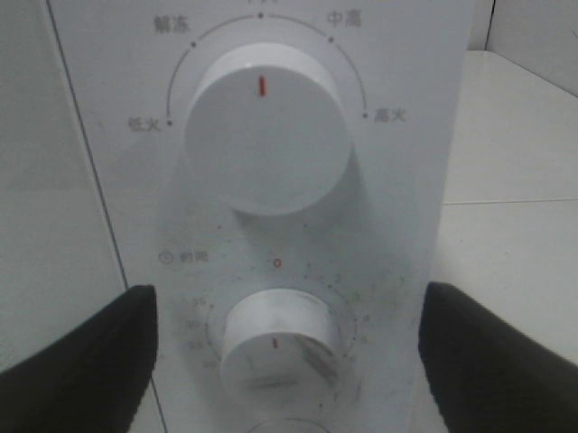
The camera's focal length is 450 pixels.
The distance from the larger white power knob @ (265,131) to the spot at (422,106) is 42 millimeters.
Along the camera's viewing axis, the larger white power knob @ (265,131) is 96 millimeters out.
The segment joining the spot at (356,173) and the small round white timer dial @ (279,347) has a length of 54 millimeters.
The spot at (1,185) is at a depth of 120 millimeters.
The z-distance from the camera to the small round white timer dial @ (279,347) is 128 millimeters.
